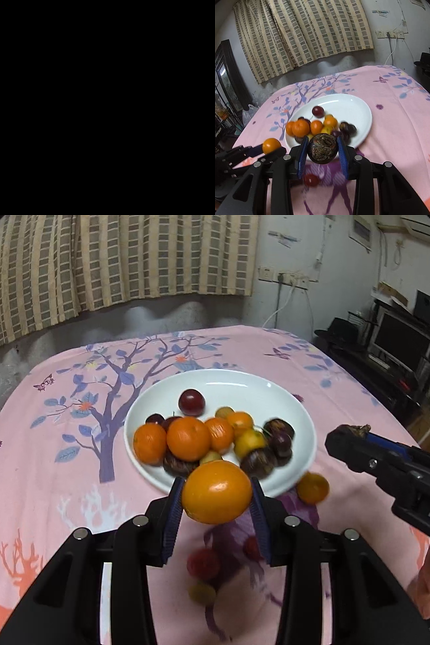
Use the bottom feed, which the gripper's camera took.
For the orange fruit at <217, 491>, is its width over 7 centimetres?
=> no
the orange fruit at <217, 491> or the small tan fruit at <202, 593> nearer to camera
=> the orange fruit
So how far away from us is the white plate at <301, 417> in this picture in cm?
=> 28 centimetres
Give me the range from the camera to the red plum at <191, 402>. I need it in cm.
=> 28 centimetres
